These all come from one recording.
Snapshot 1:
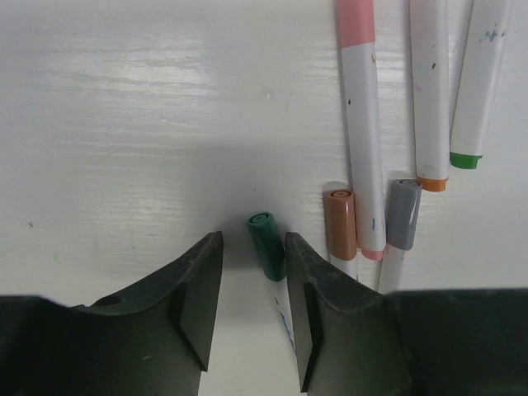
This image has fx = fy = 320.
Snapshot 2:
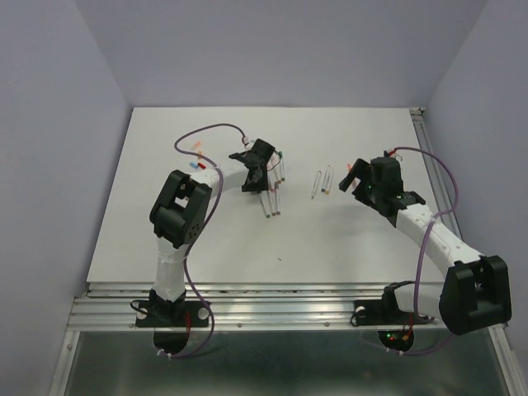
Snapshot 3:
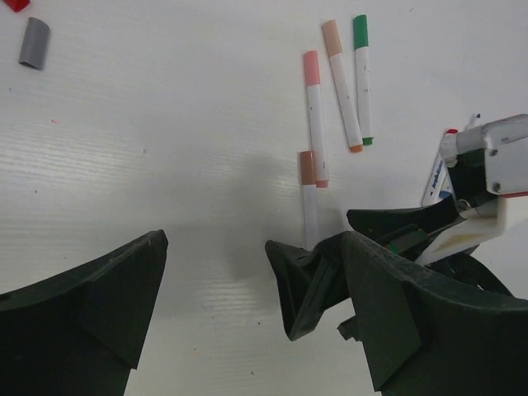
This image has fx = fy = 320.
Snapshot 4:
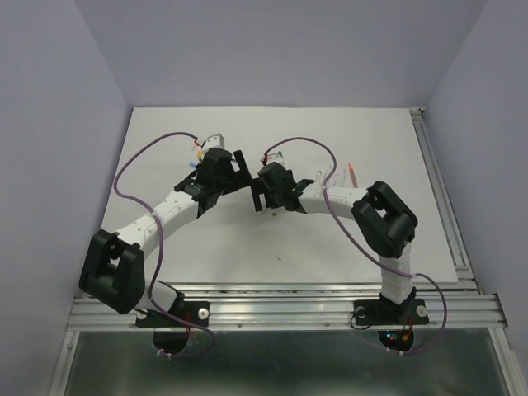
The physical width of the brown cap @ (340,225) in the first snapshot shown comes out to 1.3 centimeters.
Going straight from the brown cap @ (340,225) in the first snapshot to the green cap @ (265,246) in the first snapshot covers 3.4 centimeters.
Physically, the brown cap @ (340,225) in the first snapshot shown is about 3.2 centimeters in length.
